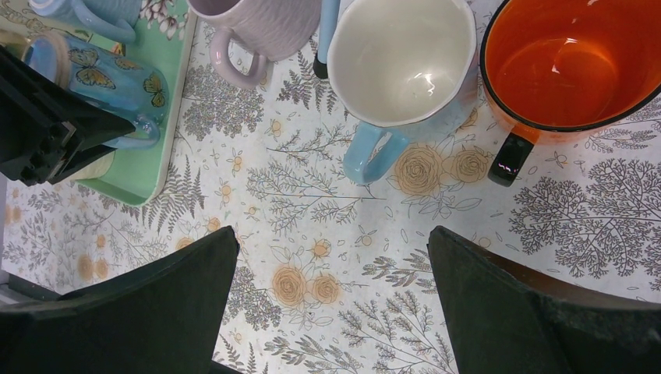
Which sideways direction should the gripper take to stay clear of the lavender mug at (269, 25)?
right

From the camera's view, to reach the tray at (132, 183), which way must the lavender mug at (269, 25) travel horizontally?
left

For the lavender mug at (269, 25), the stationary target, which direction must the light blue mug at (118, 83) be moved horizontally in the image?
right

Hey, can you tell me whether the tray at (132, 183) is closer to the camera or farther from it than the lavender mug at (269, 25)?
farther

